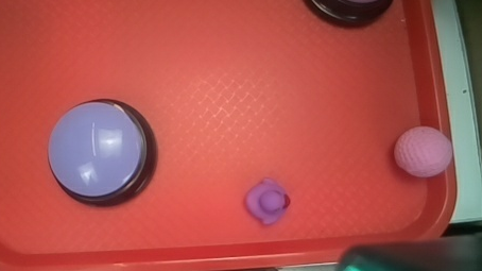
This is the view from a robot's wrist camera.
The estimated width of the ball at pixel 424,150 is 1.7 in.
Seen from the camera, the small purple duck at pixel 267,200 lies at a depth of 10.4 in.
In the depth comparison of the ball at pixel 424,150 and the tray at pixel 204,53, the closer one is the ball.
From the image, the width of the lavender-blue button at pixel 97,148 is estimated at 2.8 in.
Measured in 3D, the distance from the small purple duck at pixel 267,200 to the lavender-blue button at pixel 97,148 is 5.1 in.
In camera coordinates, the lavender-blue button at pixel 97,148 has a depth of 9.8 in.
